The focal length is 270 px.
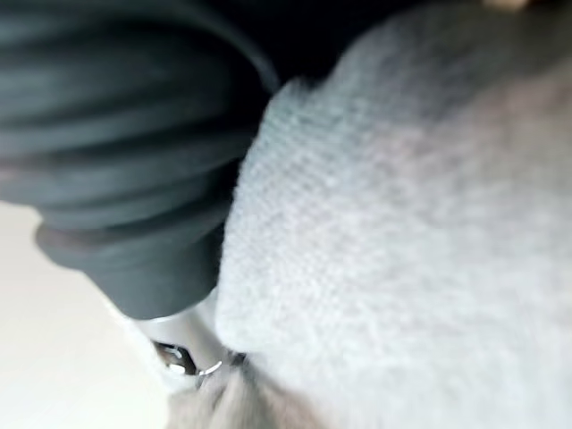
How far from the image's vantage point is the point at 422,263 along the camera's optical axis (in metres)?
0.069

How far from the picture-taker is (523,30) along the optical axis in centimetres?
6.9

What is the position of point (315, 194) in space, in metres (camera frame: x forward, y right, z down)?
(0.083, 0.011, -0.010)

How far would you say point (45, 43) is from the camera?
0.208 feet

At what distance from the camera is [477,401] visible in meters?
0.057

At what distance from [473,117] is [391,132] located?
1.8 centimetres

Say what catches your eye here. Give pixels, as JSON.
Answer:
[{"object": "woolly cushion", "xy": [402, 250]}]

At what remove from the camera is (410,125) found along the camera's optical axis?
2.54 inches

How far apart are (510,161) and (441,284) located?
0.132 ft

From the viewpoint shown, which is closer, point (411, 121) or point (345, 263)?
point (411, 121)

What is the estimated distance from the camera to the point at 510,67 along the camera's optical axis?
70mm

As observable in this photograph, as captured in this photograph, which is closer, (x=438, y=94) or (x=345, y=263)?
(x=438, y=94)

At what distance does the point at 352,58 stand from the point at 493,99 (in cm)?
4.0

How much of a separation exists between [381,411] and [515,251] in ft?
0.183

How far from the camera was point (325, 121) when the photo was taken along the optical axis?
0.078m

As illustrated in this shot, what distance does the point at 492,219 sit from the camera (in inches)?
2.90

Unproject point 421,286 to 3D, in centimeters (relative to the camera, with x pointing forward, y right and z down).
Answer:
(6.3, 3.3, 1.4)
